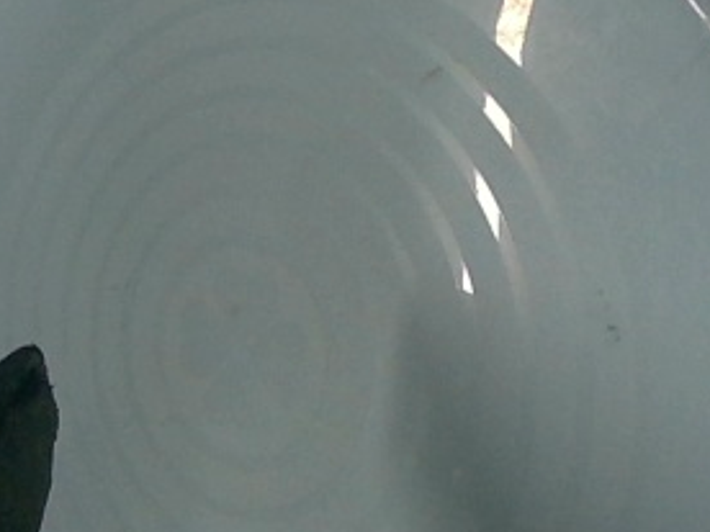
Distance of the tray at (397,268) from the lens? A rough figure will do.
5 inches from the camera.
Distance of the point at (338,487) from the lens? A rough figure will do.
5 inches from the camera.
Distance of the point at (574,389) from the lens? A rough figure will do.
4 inches from the camera.
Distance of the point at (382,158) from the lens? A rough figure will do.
5 inches from the camera.
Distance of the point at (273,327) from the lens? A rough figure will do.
5 inches from the camera.
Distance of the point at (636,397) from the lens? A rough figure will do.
4 inches from the camera.
